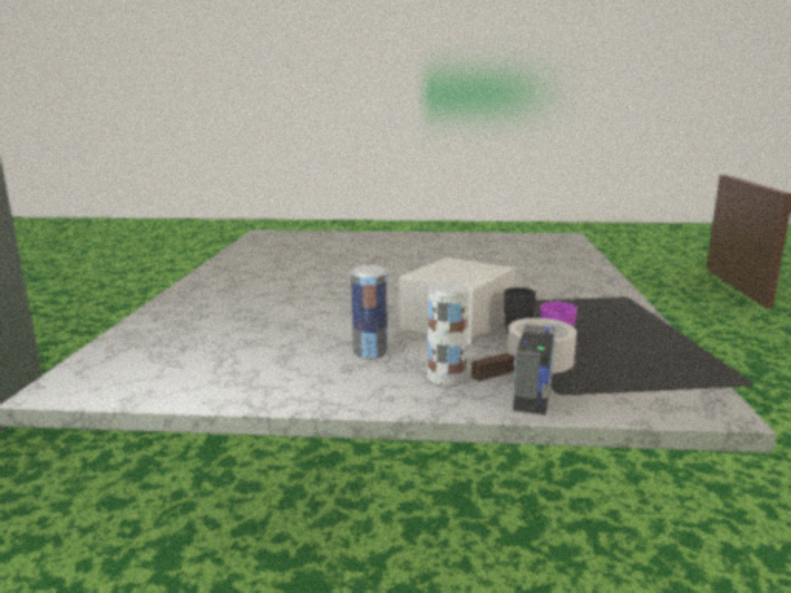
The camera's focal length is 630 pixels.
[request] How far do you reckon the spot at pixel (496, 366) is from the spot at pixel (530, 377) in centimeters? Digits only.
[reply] 11.5
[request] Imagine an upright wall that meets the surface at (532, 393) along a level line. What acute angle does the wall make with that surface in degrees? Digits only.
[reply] 0
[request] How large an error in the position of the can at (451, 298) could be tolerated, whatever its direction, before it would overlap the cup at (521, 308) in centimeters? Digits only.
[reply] 15.6
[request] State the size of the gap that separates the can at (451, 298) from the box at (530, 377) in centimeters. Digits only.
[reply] 7.2
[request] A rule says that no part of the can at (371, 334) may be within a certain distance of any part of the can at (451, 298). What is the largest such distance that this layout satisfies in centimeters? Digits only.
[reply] 9.2
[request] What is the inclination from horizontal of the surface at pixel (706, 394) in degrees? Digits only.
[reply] 1
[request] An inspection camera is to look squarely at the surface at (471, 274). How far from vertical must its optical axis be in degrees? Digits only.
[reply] 0
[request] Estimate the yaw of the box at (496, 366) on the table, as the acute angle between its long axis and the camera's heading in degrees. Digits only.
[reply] 60
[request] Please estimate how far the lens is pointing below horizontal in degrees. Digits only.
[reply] 18
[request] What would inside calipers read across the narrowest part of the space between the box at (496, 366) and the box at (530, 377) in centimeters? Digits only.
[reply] 2.0
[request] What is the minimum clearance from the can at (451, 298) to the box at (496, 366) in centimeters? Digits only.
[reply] 0.8
